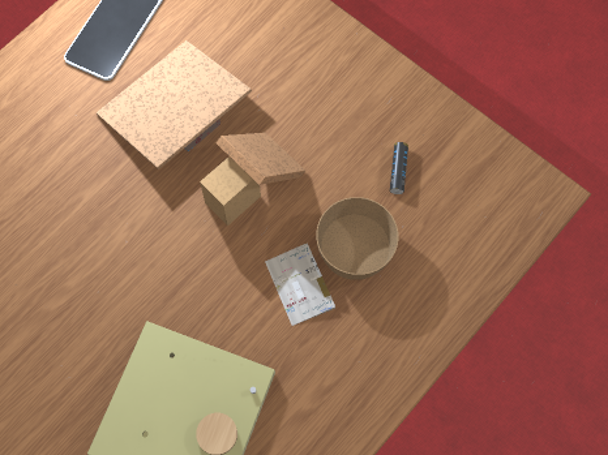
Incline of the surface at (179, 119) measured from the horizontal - 16 degrees
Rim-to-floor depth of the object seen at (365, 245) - 4.1 cm
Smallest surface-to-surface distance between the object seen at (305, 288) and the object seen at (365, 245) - 1.0 cm
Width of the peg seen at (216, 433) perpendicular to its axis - 4.6 cm
